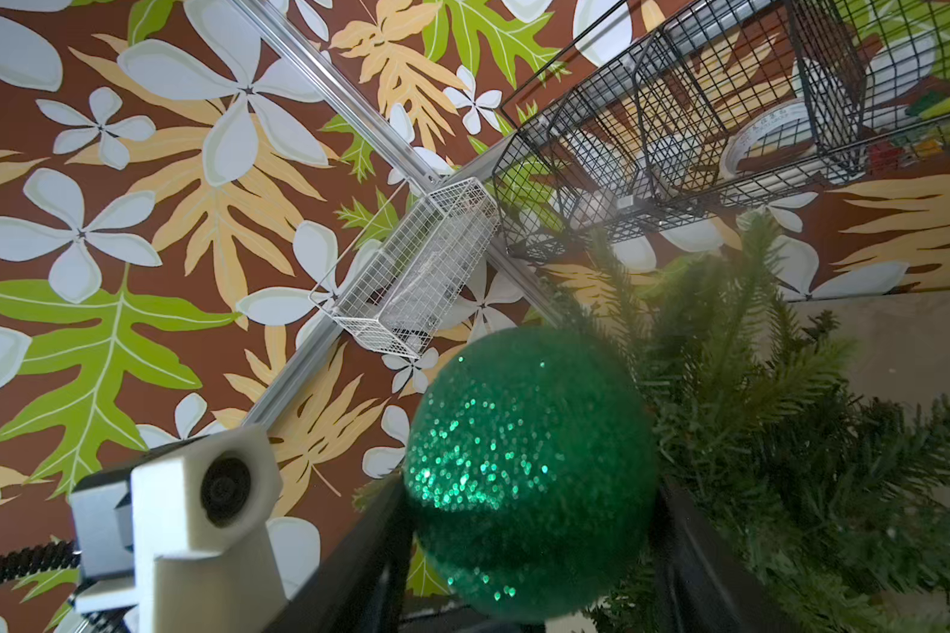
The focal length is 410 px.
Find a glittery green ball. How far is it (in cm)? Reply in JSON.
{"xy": [531, 468], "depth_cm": 7.6}
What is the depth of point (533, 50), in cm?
47.5
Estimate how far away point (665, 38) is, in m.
0.369
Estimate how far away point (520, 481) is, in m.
0.076
